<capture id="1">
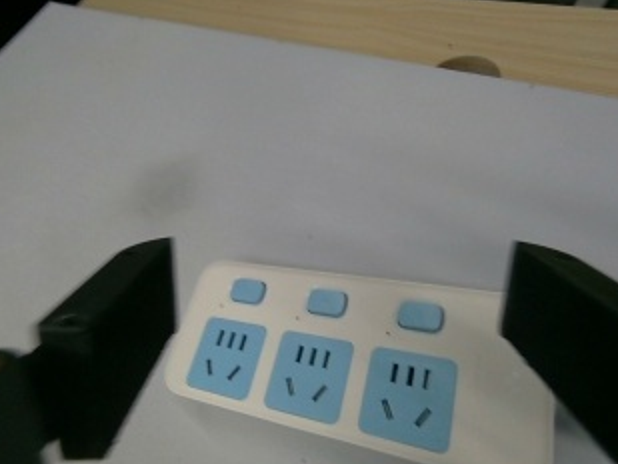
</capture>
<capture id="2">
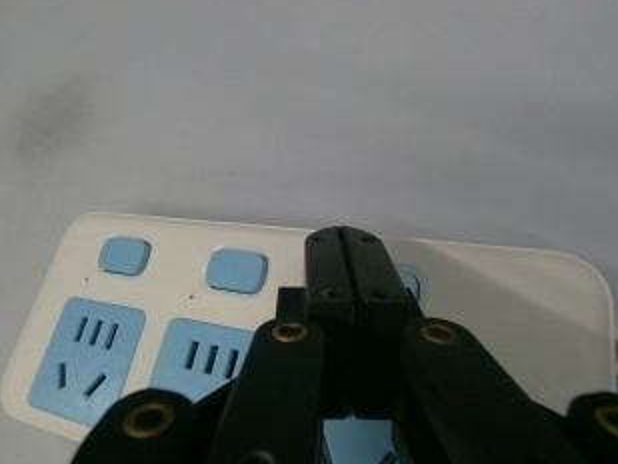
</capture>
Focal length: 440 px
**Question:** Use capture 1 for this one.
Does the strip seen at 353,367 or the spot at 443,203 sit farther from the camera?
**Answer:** The spot at 443,203.

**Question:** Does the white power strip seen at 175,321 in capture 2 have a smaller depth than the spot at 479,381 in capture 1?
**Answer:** Yes.

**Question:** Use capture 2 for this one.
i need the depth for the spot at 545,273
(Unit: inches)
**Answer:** 4.1 in.

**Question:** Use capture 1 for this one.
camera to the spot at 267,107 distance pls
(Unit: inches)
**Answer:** 12.6 in.

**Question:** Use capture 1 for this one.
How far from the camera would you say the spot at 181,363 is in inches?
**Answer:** 8.2 in.

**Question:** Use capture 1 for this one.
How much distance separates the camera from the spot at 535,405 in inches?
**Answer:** 6.2 in.

